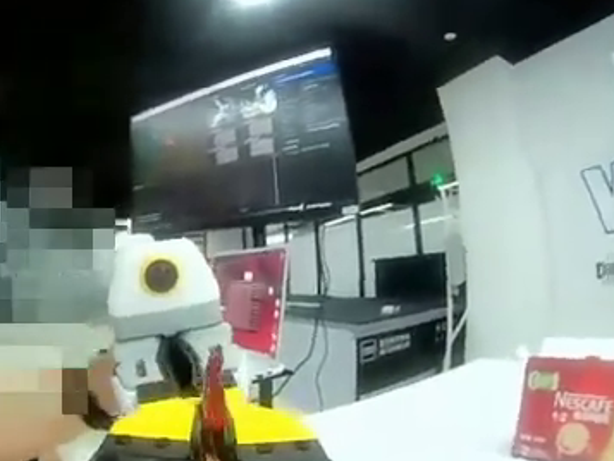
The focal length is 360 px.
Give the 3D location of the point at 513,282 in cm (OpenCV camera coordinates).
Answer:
(155.0, 36.9, 235.4)

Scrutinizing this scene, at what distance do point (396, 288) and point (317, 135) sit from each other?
3.229m

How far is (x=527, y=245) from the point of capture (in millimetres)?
2297

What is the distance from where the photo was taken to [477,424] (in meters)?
0.604

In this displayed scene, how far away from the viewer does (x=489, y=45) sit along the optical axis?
230.6 cm

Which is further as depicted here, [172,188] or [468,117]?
[468,117]

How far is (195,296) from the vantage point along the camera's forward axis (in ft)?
0.773

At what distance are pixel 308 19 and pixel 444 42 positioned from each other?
104.6 centimetres

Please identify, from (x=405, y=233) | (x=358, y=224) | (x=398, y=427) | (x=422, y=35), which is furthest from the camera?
(x=358, y=224)

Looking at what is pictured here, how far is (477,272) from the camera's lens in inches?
102.26

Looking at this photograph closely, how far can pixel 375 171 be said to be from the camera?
4557mm

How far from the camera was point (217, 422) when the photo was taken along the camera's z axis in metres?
0.092

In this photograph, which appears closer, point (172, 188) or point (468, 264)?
point (172, 188)

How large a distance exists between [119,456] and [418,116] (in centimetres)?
377.8

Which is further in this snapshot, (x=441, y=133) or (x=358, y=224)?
(x=358, y=224)

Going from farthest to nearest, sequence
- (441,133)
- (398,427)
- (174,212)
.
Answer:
1. (441,133)
2. (174,212)
3. (398,427)

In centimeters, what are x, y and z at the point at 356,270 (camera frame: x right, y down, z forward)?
(66.1, 52.0, 471.7)

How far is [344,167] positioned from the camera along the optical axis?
0.686 meters

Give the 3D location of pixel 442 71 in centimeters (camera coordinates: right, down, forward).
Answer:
(120.2, -128.0, 268.8)

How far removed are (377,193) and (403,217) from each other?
0.536m

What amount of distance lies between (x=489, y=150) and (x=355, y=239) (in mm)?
2485

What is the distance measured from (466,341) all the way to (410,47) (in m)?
2.229

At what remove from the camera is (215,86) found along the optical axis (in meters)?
0.806
